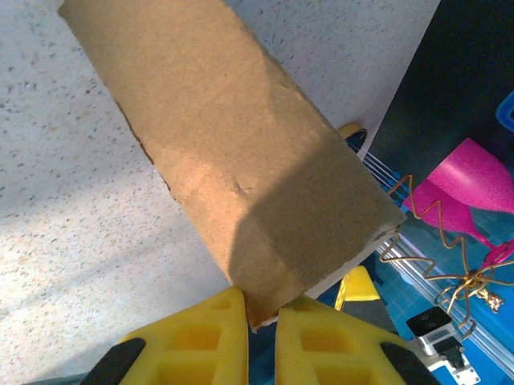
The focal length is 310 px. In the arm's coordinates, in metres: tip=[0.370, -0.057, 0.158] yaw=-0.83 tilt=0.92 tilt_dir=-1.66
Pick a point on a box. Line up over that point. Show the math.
Box: pixel (225, 152)
Spot straight below the gripper: (226, 265)
Offset right in the image: about 0.020 m
Offset up in the image: about 0.019 m
Image right, in the arm's axes = (cos(yaw), sin(yaw)) = (cos(-0.83), sin(-0.83)) = (0.675, -0.738)
Image up, in the arm's axes = (-sin(yaw), cos(yaw)) = (0.738, 0.675)
Move = offset right * image right + offset up * image up = 0.020 * (0.675, -0.738) + 0.019 * (0.738, 0.675) = (0.028, -0.002) m
Goal = tip + move = (0.370, -0.057) + (0.028, -0.002) = (0.398, -0.059) m
Length of the move = sqrt(0.028^2 + (-0.002)^2) = 0.028 m
Lined up before the move (within 0.02 m)? 0.028 >= 0.02, so no
